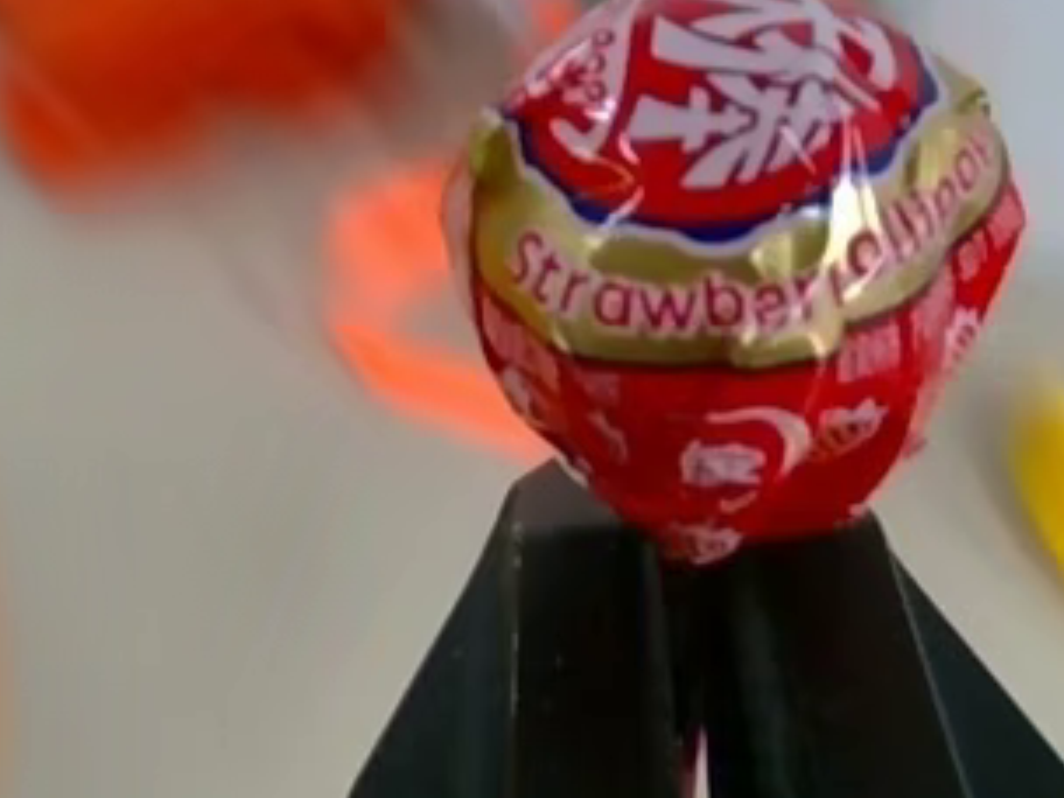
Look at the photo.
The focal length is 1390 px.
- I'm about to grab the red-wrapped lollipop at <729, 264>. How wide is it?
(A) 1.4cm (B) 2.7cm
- B
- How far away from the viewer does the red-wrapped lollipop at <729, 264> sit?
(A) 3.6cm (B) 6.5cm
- B
